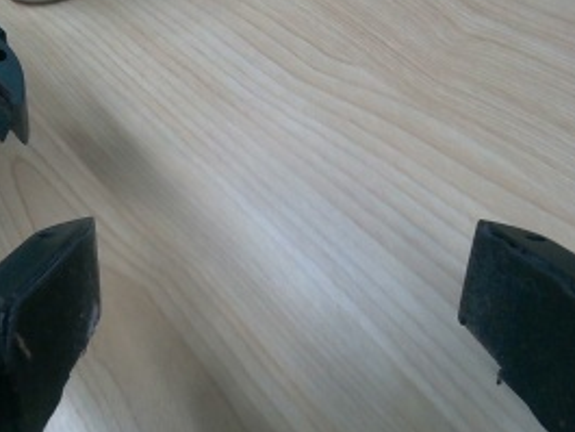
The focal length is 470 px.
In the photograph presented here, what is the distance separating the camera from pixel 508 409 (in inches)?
4.83

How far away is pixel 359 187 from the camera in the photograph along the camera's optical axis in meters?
0.163

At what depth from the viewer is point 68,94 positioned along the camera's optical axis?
0.630 feet

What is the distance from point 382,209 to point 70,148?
11.8 centimetres

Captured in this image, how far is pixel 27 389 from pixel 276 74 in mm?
162

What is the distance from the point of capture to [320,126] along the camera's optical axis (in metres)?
0.179

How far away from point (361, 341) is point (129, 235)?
0.080 meters

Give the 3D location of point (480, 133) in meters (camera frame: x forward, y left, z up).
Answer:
(0.176, -0.068, 0.029)

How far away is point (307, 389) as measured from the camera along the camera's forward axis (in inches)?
4.92

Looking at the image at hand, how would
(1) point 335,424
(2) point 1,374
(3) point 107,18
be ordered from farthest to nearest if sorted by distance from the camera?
(3) point 107,18
(1) point 335,424
(2) point 1,374

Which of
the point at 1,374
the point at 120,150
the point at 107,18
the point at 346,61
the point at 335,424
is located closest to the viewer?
the point at 1,374

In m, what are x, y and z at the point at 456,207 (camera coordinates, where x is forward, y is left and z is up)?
(0.158, -0.053, 0.003)

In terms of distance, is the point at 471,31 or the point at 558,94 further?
the point at 471,31

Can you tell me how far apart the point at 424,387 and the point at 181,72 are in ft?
0.497

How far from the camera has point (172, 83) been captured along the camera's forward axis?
0.637 ft

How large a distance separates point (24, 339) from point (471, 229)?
0.432ft

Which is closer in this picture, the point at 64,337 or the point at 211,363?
the point at 64,337

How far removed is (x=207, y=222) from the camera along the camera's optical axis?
155 mm

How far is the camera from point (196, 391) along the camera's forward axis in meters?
0.124

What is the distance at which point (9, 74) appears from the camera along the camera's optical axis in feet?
0.329

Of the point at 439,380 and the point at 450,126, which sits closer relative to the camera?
the point at 439,380

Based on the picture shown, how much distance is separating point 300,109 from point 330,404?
0.357 feet

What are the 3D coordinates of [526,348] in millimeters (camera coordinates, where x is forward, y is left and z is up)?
(81, -39, -22)
